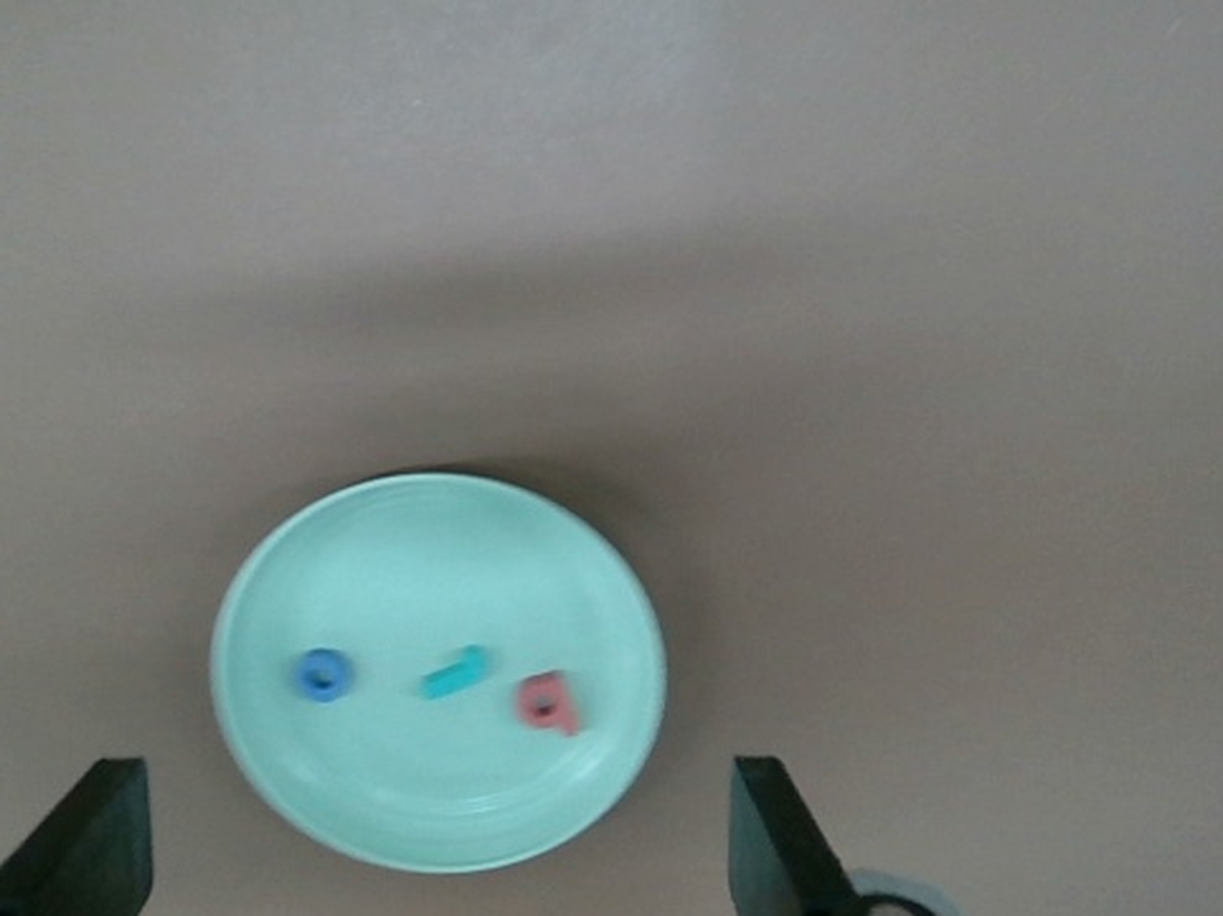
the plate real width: 199mm
